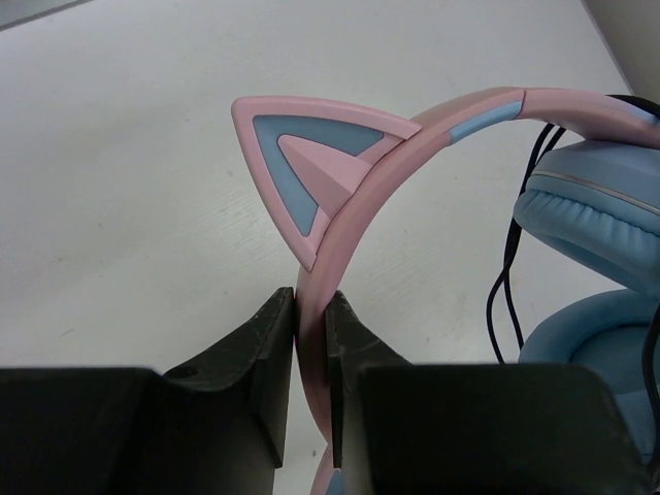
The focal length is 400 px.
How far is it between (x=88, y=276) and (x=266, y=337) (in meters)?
0.336

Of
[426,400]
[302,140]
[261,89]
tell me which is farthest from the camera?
[261,89]

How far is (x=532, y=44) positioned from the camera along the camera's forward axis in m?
0.490

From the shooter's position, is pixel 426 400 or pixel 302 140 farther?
pixel 302 140

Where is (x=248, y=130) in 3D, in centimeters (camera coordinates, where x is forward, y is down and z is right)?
(10.9, -3.3, -2.3)

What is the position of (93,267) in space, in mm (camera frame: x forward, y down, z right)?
(362, 13, -217)

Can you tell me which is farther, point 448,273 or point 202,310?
point 448,273

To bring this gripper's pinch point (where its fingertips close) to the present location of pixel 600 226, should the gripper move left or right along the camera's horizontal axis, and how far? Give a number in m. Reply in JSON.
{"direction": "right", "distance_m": 0.091}

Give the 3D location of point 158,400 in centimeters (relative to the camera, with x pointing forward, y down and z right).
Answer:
(3.8, 1.4, -1.7)

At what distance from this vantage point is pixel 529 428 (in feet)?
0.100

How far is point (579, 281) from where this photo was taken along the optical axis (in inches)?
18.66

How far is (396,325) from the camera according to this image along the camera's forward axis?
1.379 ft

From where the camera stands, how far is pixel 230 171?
1.300 feet

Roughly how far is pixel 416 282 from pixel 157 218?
10.49 inches

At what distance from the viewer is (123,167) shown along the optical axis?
0.375m

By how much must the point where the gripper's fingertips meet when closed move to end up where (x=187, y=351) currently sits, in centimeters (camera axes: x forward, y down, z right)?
(22.5, 7.5, -13.0)

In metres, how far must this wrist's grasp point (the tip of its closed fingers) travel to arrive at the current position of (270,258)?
0.255

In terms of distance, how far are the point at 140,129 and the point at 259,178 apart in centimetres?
32.8

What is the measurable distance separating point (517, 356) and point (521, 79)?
12.84 inches

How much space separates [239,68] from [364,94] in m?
0.133

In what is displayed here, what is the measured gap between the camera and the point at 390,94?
441 mm

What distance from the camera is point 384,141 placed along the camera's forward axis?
0.378ft

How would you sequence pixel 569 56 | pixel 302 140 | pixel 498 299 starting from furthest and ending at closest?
pixel 569 56, pixel 498 299, pixel 302 140

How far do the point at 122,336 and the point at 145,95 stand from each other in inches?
9.00

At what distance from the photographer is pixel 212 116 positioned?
397mm

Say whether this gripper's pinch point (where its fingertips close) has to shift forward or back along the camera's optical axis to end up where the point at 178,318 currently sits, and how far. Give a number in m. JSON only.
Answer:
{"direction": "forward", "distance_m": 0.225}

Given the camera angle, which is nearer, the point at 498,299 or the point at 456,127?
the point at 456,127
